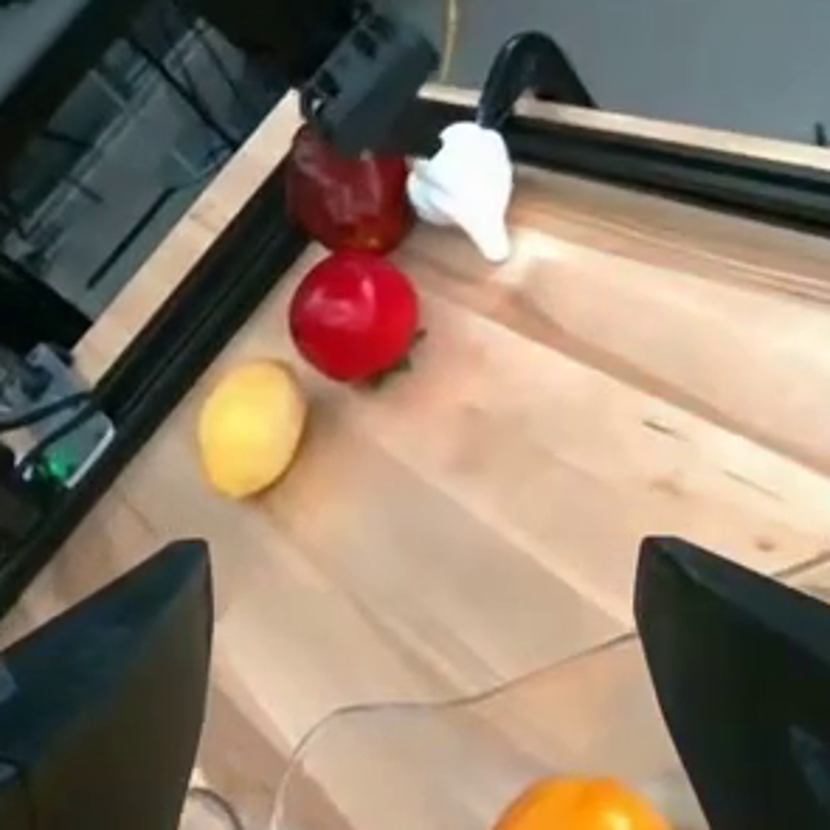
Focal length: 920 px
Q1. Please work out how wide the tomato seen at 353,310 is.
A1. Maybe 6.8 cm.

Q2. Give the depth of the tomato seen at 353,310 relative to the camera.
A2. That's 48.1 cm.

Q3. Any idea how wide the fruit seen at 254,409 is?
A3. My estimate is 5.7 cm.

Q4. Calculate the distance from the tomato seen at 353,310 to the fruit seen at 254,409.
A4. Looks like 7.5 cm.

